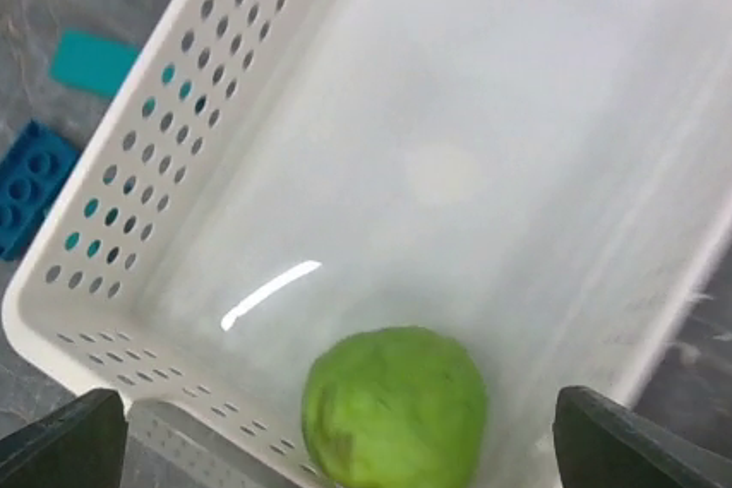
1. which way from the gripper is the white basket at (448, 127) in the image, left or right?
right
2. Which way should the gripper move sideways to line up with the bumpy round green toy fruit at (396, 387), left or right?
right
